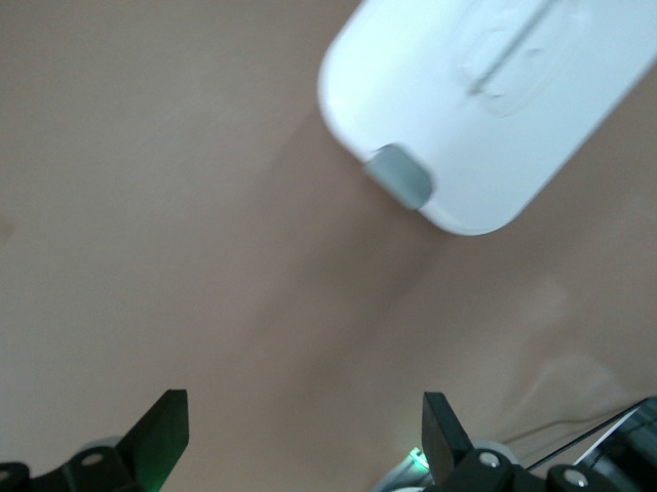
The depth of point x=573, y=418 is 0.678 meters.
The camera is separated from point x=240, y=287 by 0.512 meters.
The nearer to the camera, of point x=125, y=269 and point x=307, y=396, is point x=125, y=269.
Looking at point x=326, y=35 and point x=591, y=139, the one further back is point x=591, y=139.
The distance between the lens and point x=468, y=283 is 0.568 meters.
As the crow flies, point x=591, y=139 to point x=326, y=35 is 0.386 meters.
